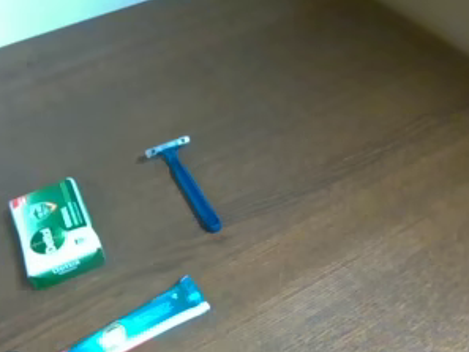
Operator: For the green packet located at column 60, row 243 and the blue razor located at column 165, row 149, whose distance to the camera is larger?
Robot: blue razor
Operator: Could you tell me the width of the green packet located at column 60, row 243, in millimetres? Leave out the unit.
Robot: 56
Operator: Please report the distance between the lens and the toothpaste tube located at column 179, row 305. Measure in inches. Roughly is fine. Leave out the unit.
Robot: 15
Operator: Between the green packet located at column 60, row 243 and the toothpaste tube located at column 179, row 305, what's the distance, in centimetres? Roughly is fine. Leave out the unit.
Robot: 11
